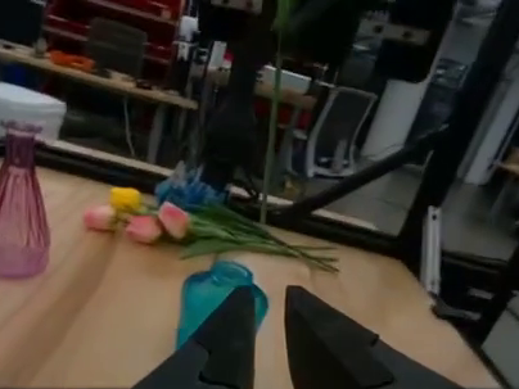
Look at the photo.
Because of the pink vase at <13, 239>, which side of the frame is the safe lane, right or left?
right
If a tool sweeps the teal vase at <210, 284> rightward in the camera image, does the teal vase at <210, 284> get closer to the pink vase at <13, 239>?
no
